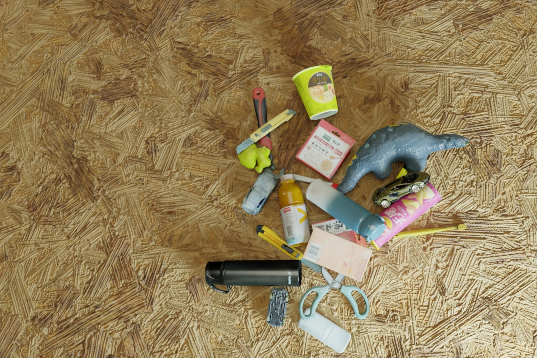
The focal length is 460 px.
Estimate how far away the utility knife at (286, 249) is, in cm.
120.5
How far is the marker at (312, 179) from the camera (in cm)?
123.1
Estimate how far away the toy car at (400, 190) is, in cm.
116.3
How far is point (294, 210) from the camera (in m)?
1.162
